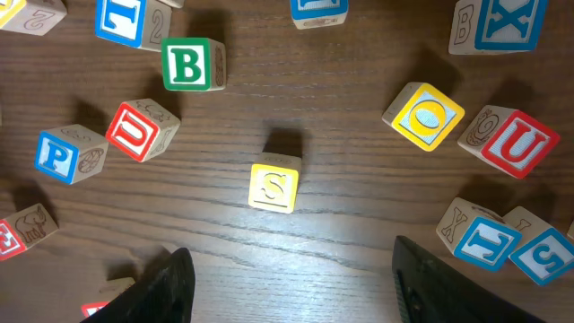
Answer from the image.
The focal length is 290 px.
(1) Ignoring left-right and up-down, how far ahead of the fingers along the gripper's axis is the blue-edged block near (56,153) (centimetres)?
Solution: approximately 10.9 centimeters
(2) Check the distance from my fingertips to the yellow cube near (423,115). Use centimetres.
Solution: approximately 11.9 centimeters
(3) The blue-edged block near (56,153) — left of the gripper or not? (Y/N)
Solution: Y
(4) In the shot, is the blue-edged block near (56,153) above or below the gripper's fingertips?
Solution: above
